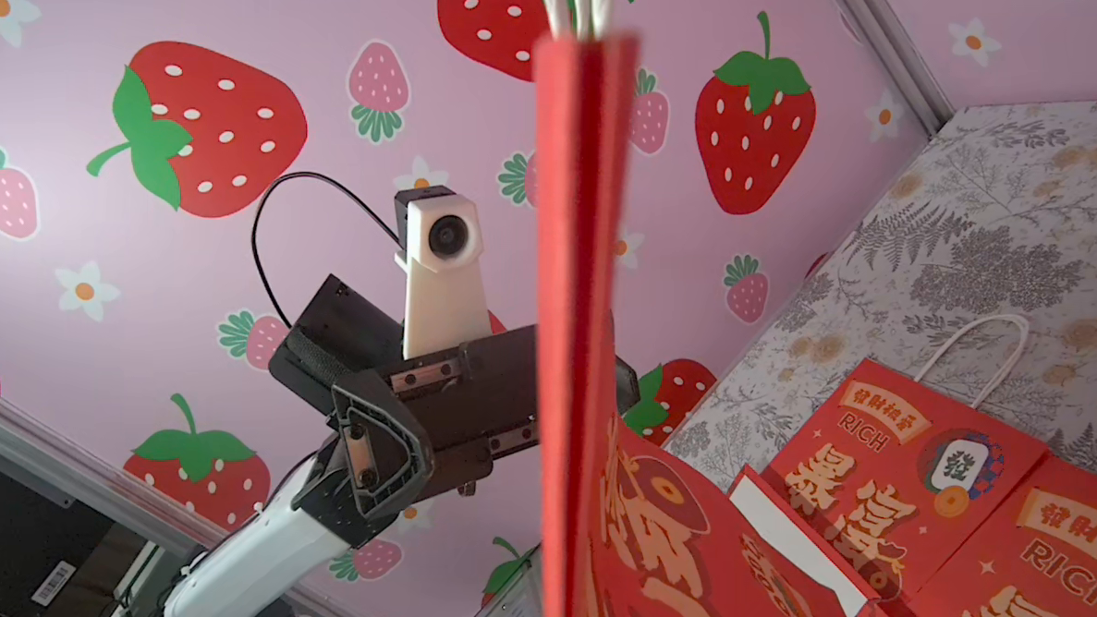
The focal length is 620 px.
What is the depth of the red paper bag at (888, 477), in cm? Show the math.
Physical span ≈ 15.8 cm
Edges: (829, 542), (958, 404)
Span in the image = √((958 - 829)² + (542 - 404)²) = 189 px
Distance from the camera = focal length × physical span / span in the image = 620 × 15.8 / 189 = 51.8 cm
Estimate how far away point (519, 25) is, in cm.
70.7
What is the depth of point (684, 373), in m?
0.88
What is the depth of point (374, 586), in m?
0.88
